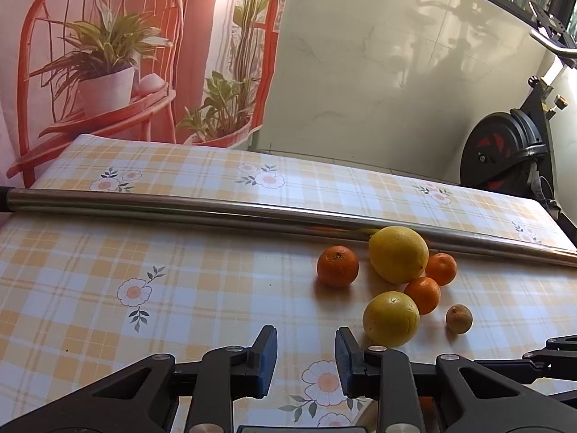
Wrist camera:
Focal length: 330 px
choose one, left or right: which side of the metal pole at (98,204) is the yellow-green fruit at (398,250) on in the picture?
[A] left [B] right
B
Is the yellow-green fruit at (398,250) narrow enough to fit between gripper fingers opened all the way to 0.09 m?
[A] Yes [B] No
A
